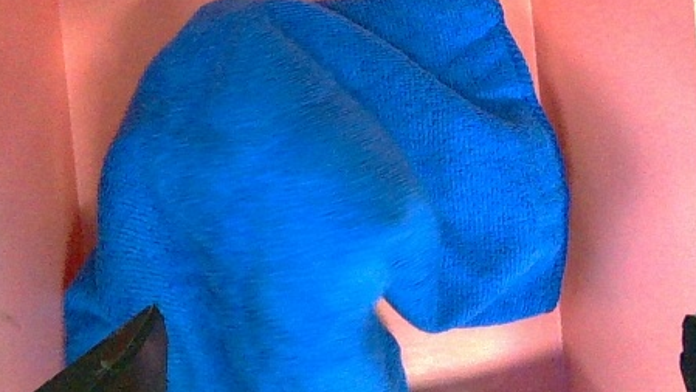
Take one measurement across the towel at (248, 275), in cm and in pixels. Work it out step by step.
True span: about 20.3 cm
Opposite edges: (68, 291), (565, 248)
Span in the image = sqrt((565 - 68)^2 + (291 - 248)^2) = 499 px
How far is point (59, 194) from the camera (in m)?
0.237
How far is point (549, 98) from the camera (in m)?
0.292
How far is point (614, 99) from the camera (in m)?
0.248
